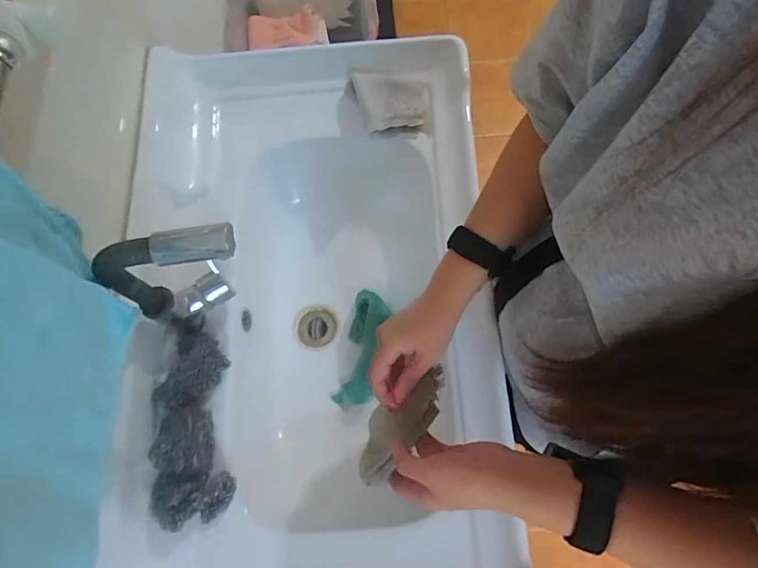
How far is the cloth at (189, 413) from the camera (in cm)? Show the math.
Edge pixels: (173, 315), (178, 530)
Physical span: about 26.7 cm
Span in the image = sqrt((178 - 173)^2 + (530 - 315)^2) = 215 px
Focal length: about 450 px
Distance from the camera = focal length * physical span / span in the image = 450 * 26.7 / 215 = 55.9 cm
